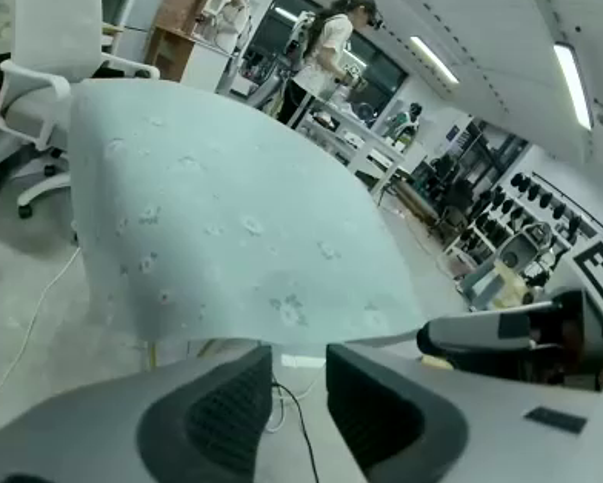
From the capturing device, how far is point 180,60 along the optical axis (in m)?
1.77

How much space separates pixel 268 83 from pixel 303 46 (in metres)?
0.34

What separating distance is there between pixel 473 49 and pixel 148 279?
4.58 metres

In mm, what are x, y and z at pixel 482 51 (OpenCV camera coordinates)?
(2675, -2779, 2266)

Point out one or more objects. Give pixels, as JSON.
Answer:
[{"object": "cloth", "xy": [237, 229]}, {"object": "white office chair", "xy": [53, 45]}]

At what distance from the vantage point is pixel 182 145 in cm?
21.3

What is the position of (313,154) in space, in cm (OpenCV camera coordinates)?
(2.5, -19.1, 48.5)

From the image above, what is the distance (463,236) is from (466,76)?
295.1cm

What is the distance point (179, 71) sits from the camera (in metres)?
1.81

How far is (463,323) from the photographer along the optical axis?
0.479 ft

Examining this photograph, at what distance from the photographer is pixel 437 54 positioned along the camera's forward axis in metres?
3.01

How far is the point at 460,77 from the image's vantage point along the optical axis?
128.70 inches

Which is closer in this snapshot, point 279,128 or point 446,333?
point 446,333

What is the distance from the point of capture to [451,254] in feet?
11.55

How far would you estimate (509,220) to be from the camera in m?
2.78

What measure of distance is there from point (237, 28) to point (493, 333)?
320.2cm

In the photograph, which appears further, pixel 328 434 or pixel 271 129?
pixel 328 434
